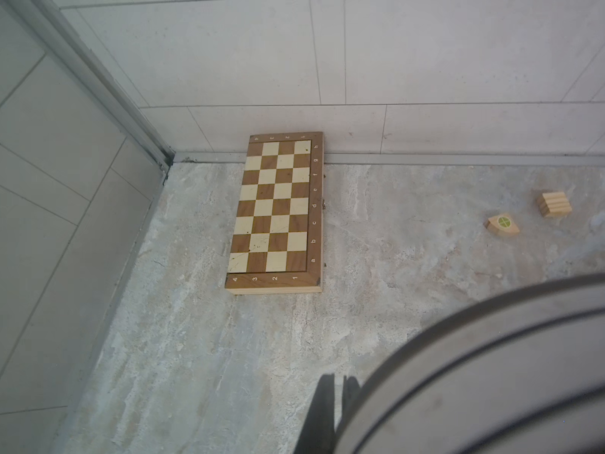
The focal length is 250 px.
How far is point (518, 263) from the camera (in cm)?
33.6
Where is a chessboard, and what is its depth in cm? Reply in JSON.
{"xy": [276, 259], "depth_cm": 32.7}
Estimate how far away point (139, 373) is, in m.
0.313
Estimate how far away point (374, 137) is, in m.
0.424
